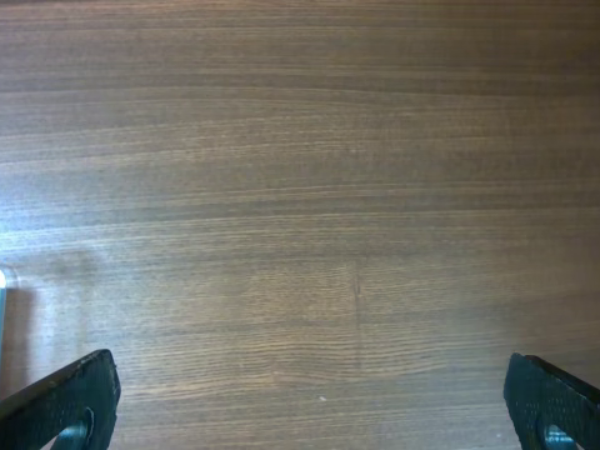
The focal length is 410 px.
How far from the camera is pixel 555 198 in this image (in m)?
0.38

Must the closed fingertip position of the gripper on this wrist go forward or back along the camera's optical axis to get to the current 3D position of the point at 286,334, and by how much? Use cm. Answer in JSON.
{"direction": "forward", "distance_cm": 25.7}

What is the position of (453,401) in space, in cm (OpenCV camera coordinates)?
(13.2, 15.3, 34.1)

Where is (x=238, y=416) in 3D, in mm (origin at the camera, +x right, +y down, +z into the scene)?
(-51, 159, 339)

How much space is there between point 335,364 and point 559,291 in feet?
0.71

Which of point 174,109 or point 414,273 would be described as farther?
point 174,109

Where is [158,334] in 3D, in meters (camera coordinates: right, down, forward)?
(-0.120, 0.093, 0.352)

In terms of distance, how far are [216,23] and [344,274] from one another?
0.926 feet

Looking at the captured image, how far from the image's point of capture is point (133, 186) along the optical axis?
1.239 ft

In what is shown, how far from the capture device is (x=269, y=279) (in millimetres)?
362

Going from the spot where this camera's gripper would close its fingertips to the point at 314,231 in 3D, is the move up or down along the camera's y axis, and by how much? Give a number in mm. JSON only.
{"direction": "up", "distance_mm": 28}

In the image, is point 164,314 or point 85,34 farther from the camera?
point 85,34

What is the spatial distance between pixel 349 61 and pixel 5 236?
35.6 cm

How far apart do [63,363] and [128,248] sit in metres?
0.11

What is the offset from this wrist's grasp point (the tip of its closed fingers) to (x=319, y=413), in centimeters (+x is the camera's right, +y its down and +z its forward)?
(1.1, 12.3, 24.5)

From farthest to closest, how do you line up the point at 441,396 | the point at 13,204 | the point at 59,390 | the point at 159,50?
the point at 159,50, the point at 13,204, the point at 441,396, the point at 59,390

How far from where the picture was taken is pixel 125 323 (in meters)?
0.35

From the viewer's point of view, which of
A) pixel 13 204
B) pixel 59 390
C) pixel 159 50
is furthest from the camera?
pixel 159 50

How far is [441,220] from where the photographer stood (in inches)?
14.71

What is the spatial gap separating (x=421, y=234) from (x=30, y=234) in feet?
1.15

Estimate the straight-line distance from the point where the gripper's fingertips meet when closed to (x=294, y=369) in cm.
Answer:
26.7

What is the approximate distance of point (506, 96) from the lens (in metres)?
0.40

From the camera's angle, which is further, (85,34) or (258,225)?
(85,34)

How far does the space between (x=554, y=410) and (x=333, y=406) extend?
0.957 feet

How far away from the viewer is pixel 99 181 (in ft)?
1.24

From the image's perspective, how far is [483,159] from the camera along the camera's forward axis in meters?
0.39

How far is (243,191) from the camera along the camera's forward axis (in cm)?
37.7
